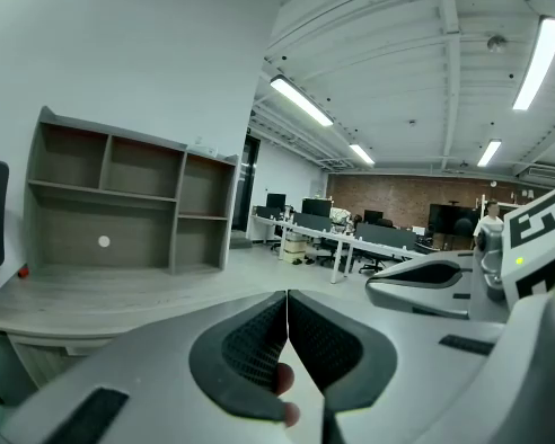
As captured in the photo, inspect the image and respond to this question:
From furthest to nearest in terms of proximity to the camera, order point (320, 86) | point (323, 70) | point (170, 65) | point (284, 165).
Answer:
point (284, 165) > point (320, 86) > point (323, 70) > point (170, 65)

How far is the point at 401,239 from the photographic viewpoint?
187.6 centimetres

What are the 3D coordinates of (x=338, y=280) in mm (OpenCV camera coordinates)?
(1017, 983, 2694)

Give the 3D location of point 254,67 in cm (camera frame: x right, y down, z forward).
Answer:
(-15.9, -100.4, 85.2)

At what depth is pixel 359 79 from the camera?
162.9cm

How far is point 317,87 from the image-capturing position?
198.9cm

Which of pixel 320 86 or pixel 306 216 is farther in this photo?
pixel 306 216

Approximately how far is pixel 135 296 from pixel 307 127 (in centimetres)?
375.4

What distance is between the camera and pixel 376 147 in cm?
349.3

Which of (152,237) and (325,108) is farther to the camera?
(325,108)

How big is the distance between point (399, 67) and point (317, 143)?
2.60 m

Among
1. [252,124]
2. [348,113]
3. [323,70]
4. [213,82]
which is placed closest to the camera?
[213,82]

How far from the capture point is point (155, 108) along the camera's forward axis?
0.58 m

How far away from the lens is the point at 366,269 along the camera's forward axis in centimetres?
332.0

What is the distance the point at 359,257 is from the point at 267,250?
2.30 meters

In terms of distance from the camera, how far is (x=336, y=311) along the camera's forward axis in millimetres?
79

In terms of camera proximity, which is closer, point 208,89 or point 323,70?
point 208,89

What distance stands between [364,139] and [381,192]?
1.89 meters

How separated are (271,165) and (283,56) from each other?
9.154 ft

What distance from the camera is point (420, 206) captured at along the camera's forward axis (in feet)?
12.25

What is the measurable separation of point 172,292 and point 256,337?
65.3 cm

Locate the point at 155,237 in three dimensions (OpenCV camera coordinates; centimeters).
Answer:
(-58.4, 8.1, 72.1)

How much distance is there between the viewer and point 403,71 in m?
1.25
